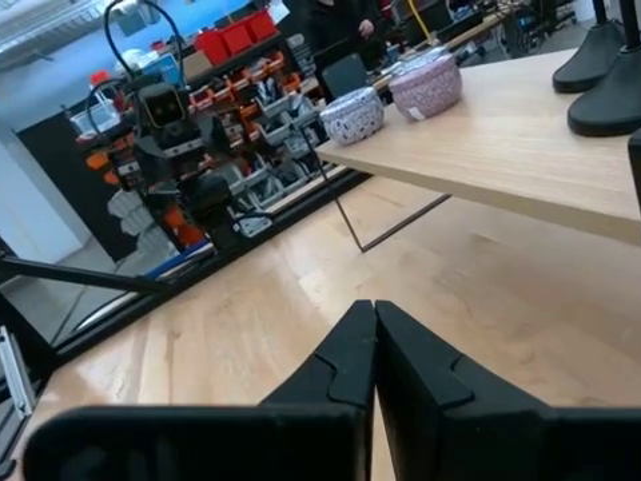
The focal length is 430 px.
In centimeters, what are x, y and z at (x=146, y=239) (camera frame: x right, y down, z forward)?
(-124.1, -0.4, 308.8)

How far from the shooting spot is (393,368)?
0.08 meters

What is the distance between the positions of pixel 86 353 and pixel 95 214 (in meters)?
4.17

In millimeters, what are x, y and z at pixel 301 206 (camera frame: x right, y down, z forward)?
(-35, -62, 794)

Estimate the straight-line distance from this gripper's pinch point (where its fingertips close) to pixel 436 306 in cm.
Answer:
30.6

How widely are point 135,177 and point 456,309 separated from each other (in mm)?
439

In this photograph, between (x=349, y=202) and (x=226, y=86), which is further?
(x=226, y=86)

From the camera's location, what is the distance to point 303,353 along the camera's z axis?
0.43 metres

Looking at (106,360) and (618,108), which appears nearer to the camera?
(618,108)

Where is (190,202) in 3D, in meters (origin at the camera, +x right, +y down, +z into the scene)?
(-0.210, -0.061, 0.701)

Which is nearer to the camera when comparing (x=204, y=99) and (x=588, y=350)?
(x=588, y=350)

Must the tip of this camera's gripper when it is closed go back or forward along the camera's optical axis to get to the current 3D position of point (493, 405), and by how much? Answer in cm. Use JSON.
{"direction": "back", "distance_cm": 5.2}

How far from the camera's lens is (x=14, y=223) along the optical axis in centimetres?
467.5

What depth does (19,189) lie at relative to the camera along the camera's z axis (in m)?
4.62

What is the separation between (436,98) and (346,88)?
2.17 metres

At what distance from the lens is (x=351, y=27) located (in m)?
2.62

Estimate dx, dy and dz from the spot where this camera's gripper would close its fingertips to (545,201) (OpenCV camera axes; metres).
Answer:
(0.085, -0.036, 0.076)

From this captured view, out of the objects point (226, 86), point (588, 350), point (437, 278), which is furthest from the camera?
point (226, 86)

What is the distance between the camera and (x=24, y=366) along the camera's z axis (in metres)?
0.71

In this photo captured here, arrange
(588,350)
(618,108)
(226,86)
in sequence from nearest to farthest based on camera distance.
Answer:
(618,108) → (588,350) → (226,86)

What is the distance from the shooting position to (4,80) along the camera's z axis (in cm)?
435.9

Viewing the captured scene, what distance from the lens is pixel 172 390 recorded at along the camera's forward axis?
49.5 centimetres

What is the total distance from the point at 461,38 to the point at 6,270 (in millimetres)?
2680

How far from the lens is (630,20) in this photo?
0.686ft

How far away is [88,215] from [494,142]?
483.6cm

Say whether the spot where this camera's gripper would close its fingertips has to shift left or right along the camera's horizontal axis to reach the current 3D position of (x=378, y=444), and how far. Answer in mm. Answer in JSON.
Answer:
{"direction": "right", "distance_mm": 28}

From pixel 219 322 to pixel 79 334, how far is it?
1.172 ft
